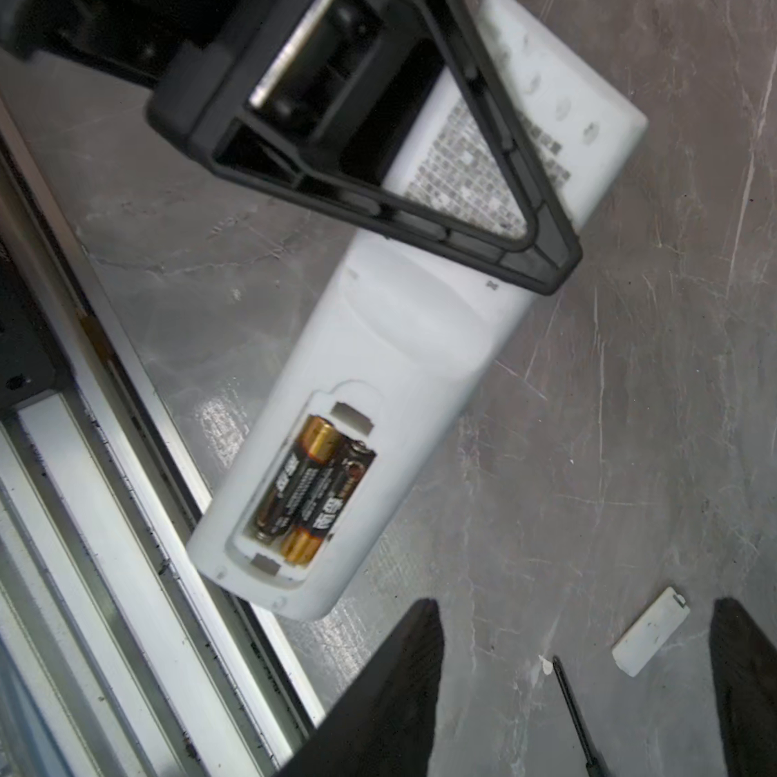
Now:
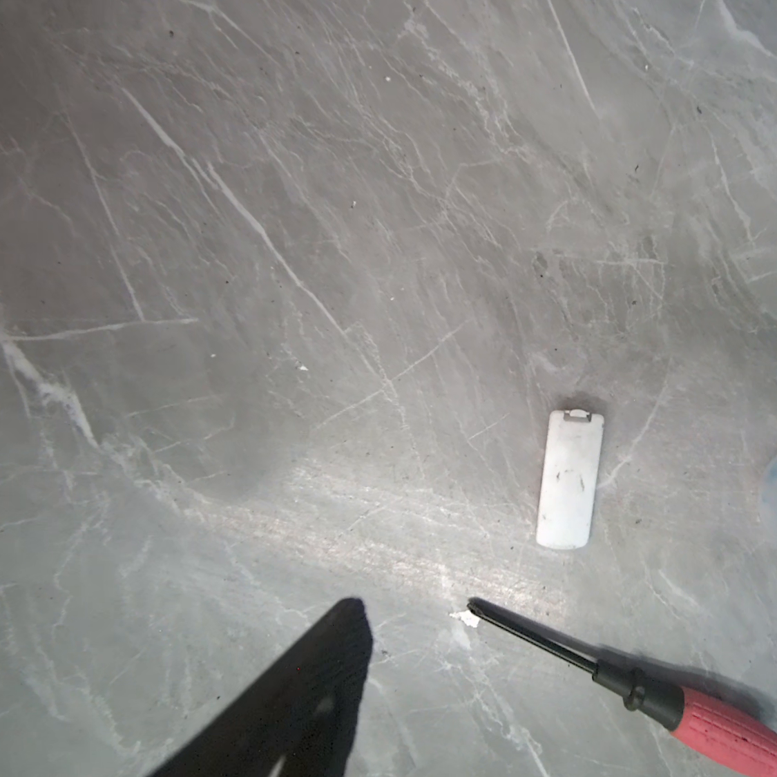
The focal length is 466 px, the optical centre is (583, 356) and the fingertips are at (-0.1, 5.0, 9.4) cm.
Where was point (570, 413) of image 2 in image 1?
[677, 595]
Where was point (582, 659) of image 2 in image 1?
[587, 748]
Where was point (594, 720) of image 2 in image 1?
out of view
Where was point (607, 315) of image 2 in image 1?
[719, 557]
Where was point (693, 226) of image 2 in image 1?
out of view
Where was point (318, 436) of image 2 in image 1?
[554, 499]
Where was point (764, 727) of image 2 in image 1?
out of view
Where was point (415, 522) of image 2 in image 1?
[560, 585]
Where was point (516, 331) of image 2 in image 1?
[673, 528]
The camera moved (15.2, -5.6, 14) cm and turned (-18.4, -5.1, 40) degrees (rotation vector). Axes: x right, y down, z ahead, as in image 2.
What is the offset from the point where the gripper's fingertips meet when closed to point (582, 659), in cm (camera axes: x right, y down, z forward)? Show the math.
Same point in image 1: (587, 748)
Lens distortion: small, but non-square pixels can throw off triangulation
Depth ≈ 21.5 cm
Right of the camera ≈ -0.1 cm
Down from the camera ≈ 13.1 cm
From the fingertips = (right, down, depth) - fingertips = (-0.1, 13.1, 21.5) - (-0.1, 5.0, 9.4) = (0.0, 8.1, 12.1) cm
Is that point where the fingertips would close? no
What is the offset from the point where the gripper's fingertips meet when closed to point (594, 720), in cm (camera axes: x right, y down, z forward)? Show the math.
Same point in image 1: out of view, so can't triangulate
Depth ≈ 22.4 cm
Right of the camera ≈ 0.5 cm
Down from the camera ≈ 16.4 cm
From the fingertips = (right, down, depth) - fingertips = (0.5, 16.4, 22.4) - (-0.1, 5.0, 9.4) = (0.6, 11.4, 13.0) cm
Is that point where the fingertips would close? no
